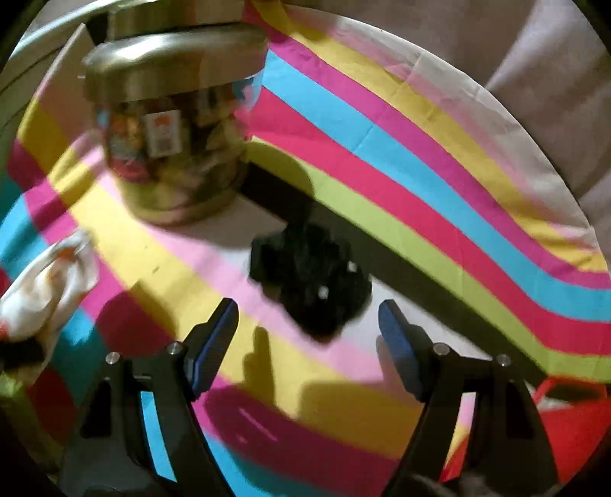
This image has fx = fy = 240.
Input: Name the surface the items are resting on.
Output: They rest on a cloth with multicoloured stripes.
Input: Need to know the nearer one: the point at (395, 246) or the tablecloth at pixel (420, 180).
Output: The nearer to the camera, of the point at (395, 246) and the tablecloth at pixel (420, 180), is the point at (395, 246).
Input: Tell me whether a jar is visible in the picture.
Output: Yes, a jar is visible.
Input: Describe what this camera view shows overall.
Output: Two dark gripper fingers reach in from the bottom of the view toward a small, blurry black object on a brightly striped cloth. A clear jar with a metallic lid stands at the upper left, with a crumpled whitish item at the left edge. Something red is partly visible at the lower right.
